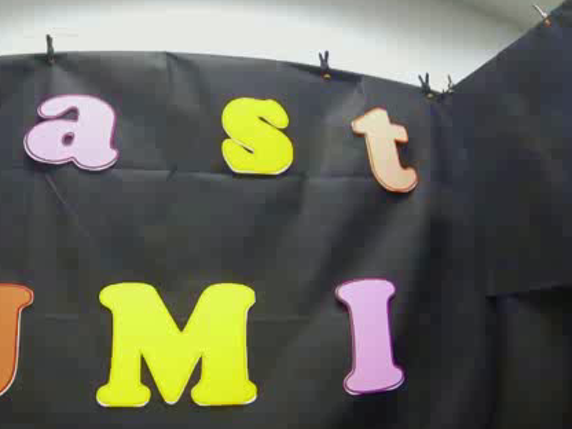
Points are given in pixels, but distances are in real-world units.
**Question:** How far is the spot at (x=358, y=30) from the spot at (x=312, y=156)?
**Answer:** 90.7 cm.

**Question:** Who is nearer to the camera, the spot at (x=440, y=209) or the spot at (x=222, y=156)?
**Answer:** The spot at (x=222, y=156).

**Question:** Depth estimate for the spot at (x=162, y=44), please.
**Answer:** 118.1 cm.

**Question:** How far off is the spot at (x=399, y=374) from whoever took this picture?
**Answer:** 98.3 cm.

